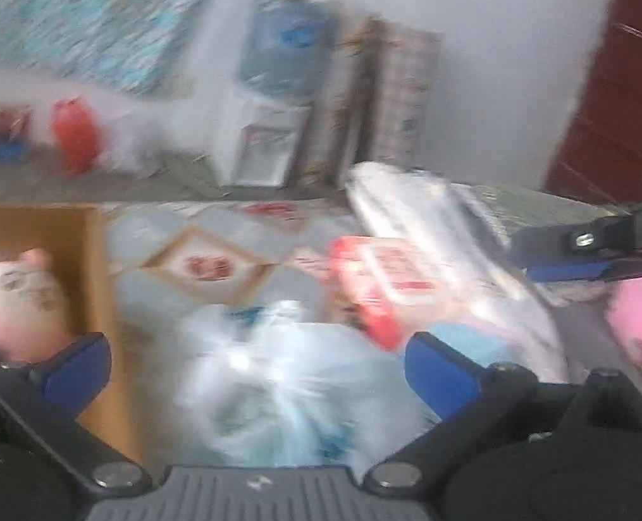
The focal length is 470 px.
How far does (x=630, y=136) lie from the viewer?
7.478ft

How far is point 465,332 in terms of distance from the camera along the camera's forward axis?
48.5 centimetres

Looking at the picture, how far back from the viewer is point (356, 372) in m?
0.356

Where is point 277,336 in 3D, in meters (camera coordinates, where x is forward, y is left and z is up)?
(0.361, 0.033, -0.058)

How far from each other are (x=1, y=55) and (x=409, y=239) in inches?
63.22

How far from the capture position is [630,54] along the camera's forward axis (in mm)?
2189

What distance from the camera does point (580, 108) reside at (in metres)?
2.540

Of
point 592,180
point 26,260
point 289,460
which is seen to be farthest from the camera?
point 592,180

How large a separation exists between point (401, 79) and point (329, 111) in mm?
334

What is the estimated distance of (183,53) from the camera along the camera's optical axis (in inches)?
64.84

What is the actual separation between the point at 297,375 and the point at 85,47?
164.9 cm

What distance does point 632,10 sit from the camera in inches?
82.97

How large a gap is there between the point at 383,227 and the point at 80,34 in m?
1.426

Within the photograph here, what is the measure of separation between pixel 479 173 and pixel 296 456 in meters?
2.489

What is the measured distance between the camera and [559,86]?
2447mm

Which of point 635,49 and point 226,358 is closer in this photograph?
point 226,358

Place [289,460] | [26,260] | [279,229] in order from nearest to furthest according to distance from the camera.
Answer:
[289,460], [26,260], [279,229]

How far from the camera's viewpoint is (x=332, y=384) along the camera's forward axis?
0.345 metres

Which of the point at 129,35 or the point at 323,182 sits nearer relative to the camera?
the point at 129,35

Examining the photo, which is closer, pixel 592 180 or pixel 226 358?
pixel 226 358

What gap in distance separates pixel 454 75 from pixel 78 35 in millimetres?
1676

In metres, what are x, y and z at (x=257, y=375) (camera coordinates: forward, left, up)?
(0.335, 0.044, -0.084)

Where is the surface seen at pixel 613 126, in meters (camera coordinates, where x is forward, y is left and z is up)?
(2.367, -1.780, 0.752)
